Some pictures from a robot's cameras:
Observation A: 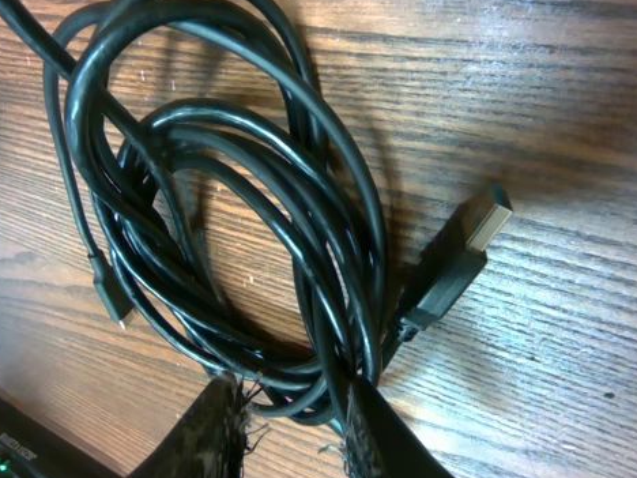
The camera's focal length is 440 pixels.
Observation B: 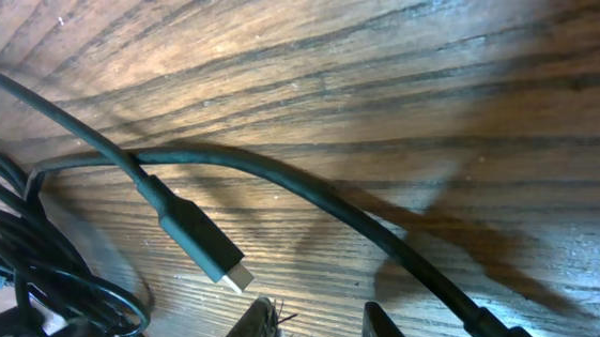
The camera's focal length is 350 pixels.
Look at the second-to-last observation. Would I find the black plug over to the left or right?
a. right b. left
a

